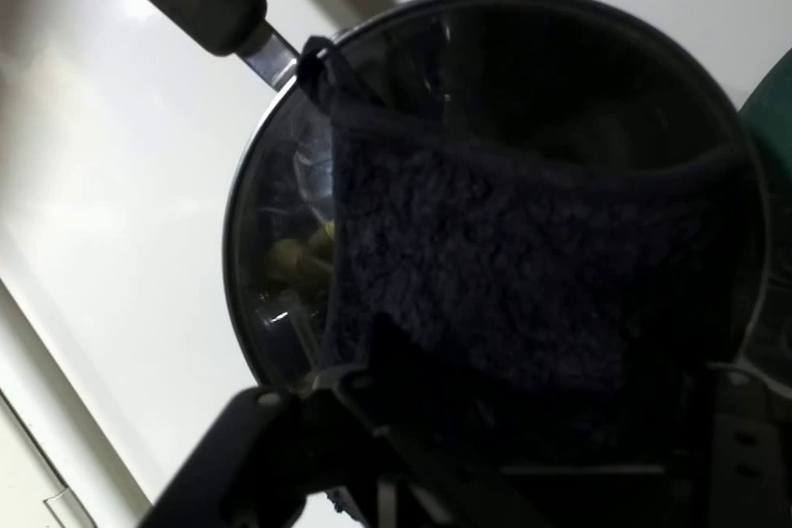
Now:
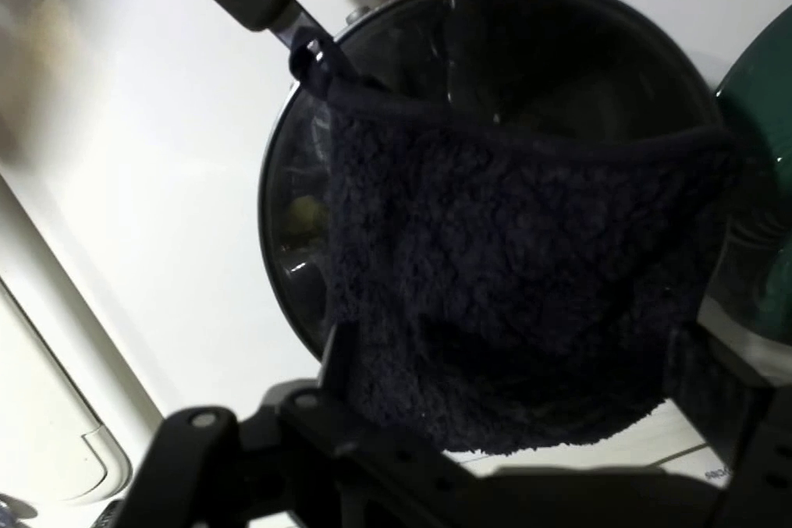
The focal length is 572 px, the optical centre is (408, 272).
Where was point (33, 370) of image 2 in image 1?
out of view
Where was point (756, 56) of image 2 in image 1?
[776, 85]
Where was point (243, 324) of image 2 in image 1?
[221, 377]
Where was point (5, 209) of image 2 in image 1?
out of view
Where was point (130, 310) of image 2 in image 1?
[98, 362]
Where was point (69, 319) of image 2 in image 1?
[32, 371]
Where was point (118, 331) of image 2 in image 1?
[84, 384]
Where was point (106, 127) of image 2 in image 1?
[72, 165]
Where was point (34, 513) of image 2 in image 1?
out of view
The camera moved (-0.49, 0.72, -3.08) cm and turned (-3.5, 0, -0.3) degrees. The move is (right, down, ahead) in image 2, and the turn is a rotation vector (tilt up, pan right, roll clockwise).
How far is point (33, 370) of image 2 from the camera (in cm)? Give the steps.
Same point in image 1: out of view, so can't triangulate
Estimated depth ≈ 41.1 cm
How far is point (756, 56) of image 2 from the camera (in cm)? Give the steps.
Same point in image 1: (776, 85)
Lens distortion: small
Corrected for the turn = (776, 85) rotated by (3.5, 0, 0.3) degrees = (785, 47)
Parallax in x = 785 - 756 = 29 px
Pixels from centre = 785 - 408 = 377 px
Depth = (focal length * move right - pixels from centre * move ahead) / parallax = (572 * (-0.49) - 377 * (-3.08)) / 29 = (-280.28 - (-1161.16)) / 29 = 880.88 / 29 = 30.4 cm
